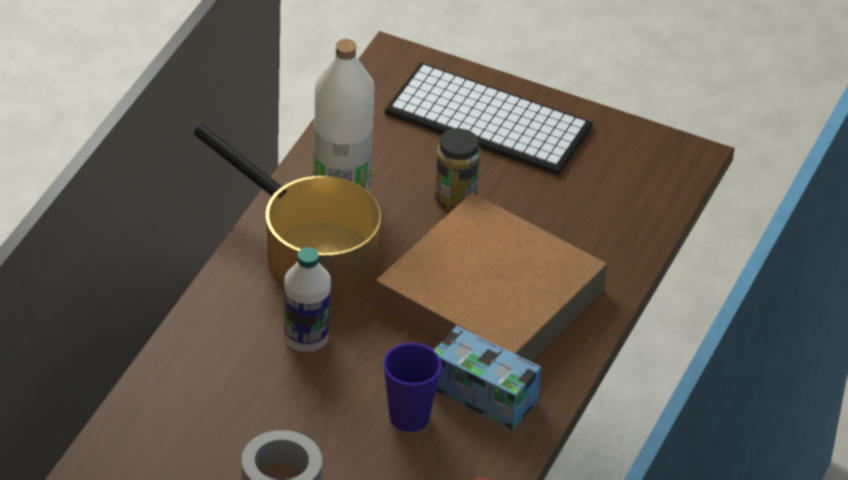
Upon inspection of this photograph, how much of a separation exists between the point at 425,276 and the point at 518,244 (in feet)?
0.515

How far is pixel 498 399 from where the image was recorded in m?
4.653

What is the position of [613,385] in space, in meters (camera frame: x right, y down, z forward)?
(0.324, 0.249, 5.610)

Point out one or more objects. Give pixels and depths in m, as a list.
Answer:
- bottle (307, 303): 4.705 m
- cup (411, 385): 4.581 m

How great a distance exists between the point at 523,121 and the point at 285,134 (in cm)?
99.6

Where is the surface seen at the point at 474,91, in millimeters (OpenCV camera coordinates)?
(80, -235, 5184)

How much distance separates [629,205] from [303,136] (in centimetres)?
52.2

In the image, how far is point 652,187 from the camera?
506.0 centimetres

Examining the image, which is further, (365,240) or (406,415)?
(365,240)

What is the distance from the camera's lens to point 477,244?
4872mm

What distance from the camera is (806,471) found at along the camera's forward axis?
5.283 meters

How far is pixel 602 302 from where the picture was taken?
487.2cm

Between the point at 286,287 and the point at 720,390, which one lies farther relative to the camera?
the point at 286,287

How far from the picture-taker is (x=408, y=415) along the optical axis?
15.207 ft

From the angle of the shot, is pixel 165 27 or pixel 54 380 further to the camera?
pixel 165 27

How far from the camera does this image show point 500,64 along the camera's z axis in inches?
244.46

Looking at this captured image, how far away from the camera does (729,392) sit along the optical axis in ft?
14.486

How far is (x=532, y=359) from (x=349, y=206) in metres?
0.383
